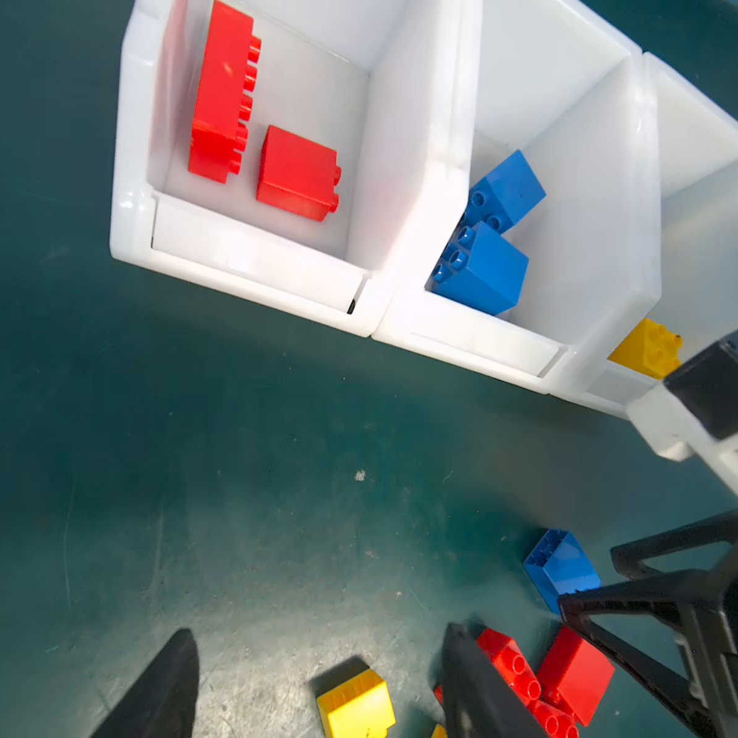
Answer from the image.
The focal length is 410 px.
Which arrow key, left or right, moves a cursor on this image from the blue brick at (561, 572) toward the yellow brick at (356, 705)?
left
Suppose the image were accidentally flipped horizontally. Would the yellow brick at (356, 705) then show up to the left or right of the blue brick at (561, 572)?
right
